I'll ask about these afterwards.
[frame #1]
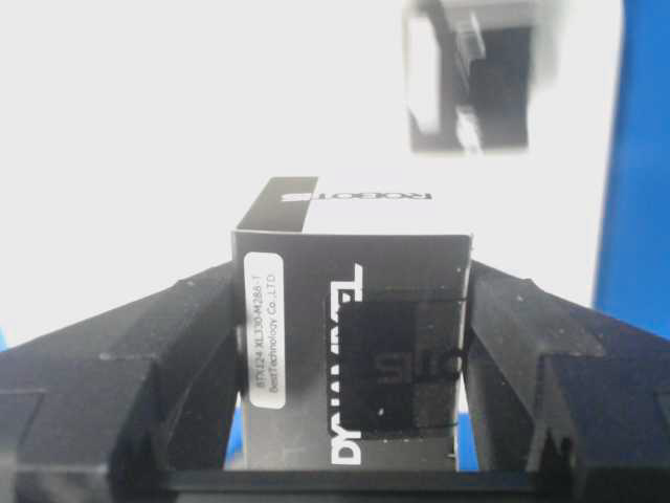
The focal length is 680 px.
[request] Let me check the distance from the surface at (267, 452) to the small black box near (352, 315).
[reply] 3.7 cm.
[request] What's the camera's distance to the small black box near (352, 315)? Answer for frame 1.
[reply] 13.5 cm.
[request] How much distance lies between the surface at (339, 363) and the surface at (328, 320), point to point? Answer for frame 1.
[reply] 1.0 cm.
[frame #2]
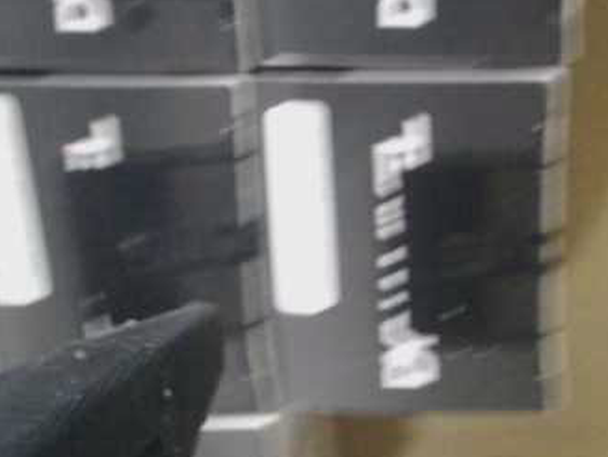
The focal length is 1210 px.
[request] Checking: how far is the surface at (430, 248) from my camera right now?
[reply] 19.2 cm.
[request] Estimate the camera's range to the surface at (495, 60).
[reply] 18.3 cm.
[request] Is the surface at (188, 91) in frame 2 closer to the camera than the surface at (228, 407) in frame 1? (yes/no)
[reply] No.
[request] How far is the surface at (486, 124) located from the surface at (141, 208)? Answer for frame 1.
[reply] 17.3 cm.
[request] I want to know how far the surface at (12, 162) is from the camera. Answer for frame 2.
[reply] 19.9 cm.
